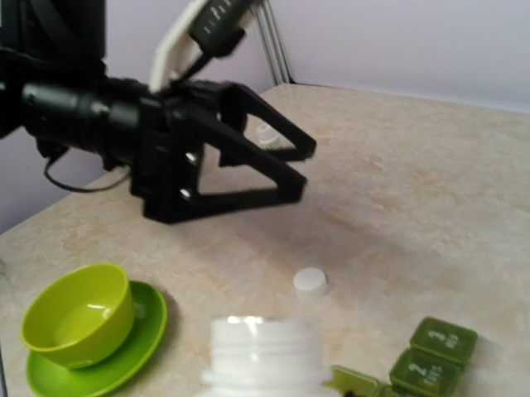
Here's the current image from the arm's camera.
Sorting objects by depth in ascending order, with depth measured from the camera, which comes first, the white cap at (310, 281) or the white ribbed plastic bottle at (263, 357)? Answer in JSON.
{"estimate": "the white ribbed plastic bottle"}
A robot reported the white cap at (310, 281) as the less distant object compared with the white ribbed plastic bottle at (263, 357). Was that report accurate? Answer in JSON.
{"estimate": "no"}
